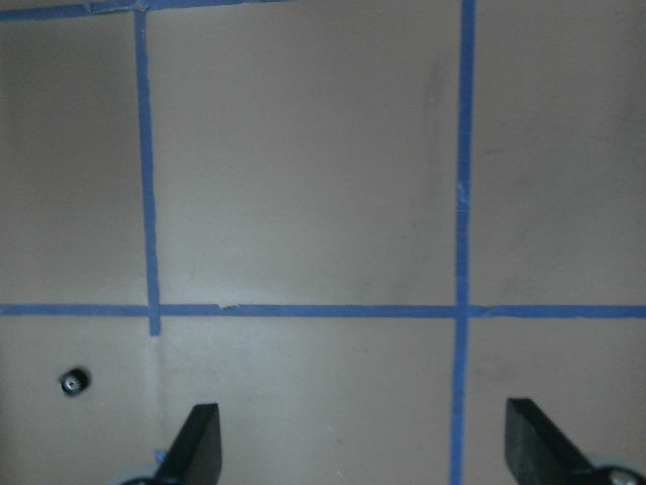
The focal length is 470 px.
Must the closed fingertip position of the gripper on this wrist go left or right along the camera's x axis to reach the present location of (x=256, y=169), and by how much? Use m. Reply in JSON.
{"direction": "left", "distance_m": 0.064}

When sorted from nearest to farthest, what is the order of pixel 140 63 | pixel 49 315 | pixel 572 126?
pixel 572 126 → pixel 140 63 → pixel 49 315

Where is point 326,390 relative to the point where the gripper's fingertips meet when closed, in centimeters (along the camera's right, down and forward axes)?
(-1.1, 6.2, 22.0)

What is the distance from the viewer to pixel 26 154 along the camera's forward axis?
1.251 feet

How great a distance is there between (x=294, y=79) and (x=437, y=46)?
0.106 metres

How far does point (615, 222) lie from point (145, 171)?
1.171 feet

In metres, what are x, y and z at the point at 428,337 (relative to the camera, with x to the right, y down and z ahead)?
(0.081, 0.074, 0.366)

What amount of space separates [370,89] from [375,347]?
19.7 centimetres

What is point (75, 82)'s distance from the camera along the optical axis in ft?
1.210

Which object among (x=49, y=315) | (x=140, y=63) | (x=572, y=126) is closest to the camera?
(x=572, y=126)

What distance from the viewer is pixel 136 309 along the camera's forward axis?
1.273 ft

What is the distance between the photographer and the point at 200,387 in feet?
1.285

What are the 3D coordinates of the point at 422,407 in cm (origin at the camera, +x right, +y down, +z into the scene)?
(7.7, 13.2, 37.4)

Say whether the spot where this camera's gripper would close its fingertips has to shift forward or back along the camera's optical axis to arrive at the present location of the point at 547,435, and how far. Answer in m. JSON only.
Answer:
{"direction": "back", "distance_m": 0.040}

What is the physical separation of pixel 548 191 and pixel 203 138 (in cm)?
26.2

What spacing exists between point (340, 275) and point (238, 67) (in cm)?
17.6

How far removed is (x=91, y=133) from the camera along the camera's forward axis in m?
0.373

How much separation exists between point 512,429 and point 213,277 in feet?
0.918

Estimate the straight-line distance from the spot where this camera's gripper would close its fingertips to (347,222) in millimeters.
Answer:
214

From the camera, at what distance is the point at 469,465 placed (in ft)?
1.237

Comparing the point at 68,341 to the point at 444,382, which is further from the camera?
the point at 68,341

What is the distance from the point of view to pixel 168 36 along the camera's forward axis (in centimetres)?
35.7

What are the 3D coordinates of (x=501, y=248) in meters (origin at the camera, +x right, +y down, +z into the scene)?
(0.132, 0.004, 0.352)

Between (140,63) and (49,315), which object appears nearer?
(140,63)

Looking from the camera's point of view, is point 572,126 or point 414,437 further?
point 414,437

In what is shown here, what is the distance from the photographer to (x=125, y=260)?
0.384 m

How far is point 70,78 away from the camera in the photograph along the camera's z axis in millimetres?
369
